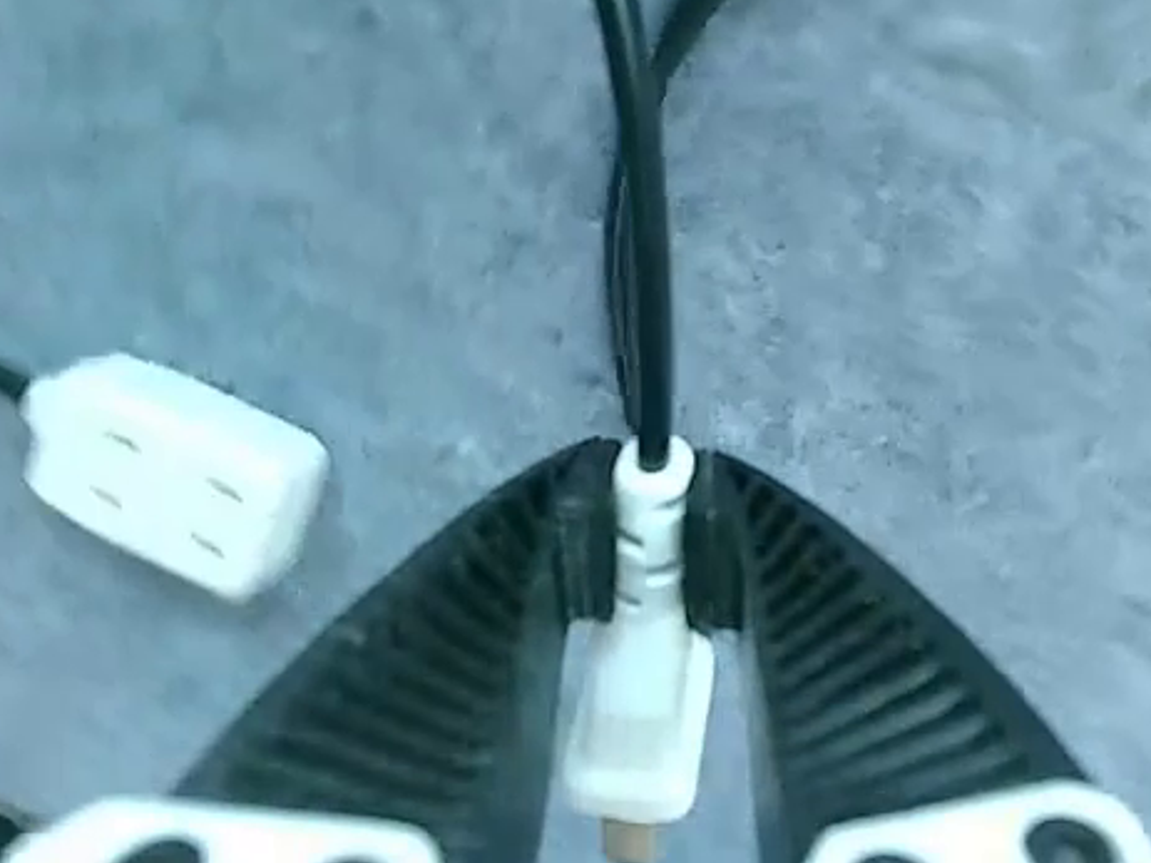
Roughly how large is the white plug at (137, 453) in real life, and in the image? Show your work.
Physical size ≈ 5.9 cm
Endpoints: (22, 398), (304, 534)
Size in the image = sqrt((304 - 22)^2 + (534 - 398)^2) = 313 px
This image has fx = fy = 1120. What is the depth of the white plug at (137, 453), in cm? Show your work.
Distance from the camera = focal length * physical size / size in the image = 1120 * 5.9 / 313 = 21.1 cm
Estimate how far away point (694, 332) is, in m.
0.23
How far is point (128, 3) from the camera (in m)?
0.22
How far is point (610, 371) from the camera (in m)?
0.23
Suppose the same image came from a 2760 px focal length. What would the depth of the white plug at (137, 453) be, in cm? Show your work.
Distance from the camera = focal length * physical size / size in the image = 2760 * 5.9 / 313 = 52.0 cm
